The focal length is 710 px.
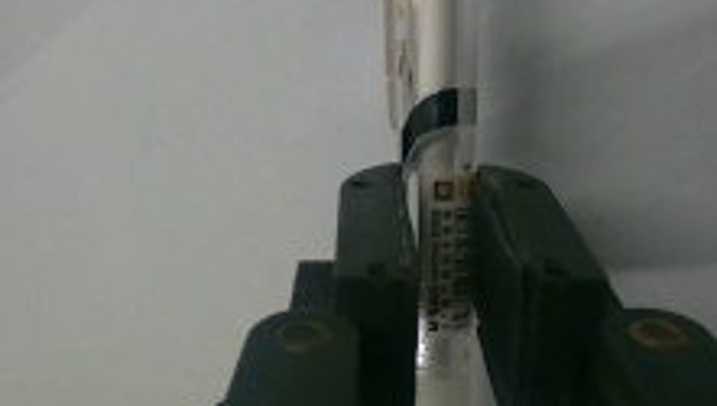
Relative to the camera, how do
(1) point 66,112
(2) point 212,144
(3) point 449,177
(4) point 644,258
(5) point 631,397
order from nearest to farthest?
1. (5) point 631,397
2. (3) point 449,177
3. (4) point 644,258
4. (2) point 212,144
5. (1) point 66,112

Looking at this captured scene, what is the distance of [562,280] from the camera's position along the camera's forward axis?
7.1 cm

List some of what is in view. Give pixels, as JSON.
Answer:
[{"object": "slim clear-and-white pen", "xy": [436, 121]}]

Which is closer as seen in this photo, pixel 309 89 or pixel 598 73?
pixel 598 73

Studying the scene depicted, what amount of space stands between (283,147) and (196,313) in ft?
0.170

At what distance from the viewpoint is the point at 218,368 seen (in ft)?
0.566

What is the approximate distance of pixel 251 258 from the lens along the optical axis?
161mm

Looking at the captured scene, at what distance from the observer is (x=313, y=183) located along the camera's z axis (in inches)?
5.83

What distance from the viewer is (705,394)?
6.0 centimetres

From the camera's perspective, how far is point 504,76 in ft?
0.391

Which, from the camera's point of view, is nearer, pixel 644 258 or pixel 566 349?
pixel 566 349

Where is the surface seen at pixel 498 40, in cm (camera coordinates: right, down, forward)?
(2.4, -2.8, 11.9)

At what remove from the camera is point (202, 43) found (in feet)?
0.541

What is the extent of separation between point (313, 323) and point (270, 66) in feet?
0.301

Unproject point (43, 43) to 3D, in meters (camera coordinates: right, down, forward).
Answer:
(-0.093, -0.047, 0.209)

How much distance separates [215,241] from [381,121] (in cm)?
5.6

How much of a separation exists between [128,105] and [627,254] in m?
0.132

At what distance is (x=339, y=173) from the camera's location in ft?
0.470
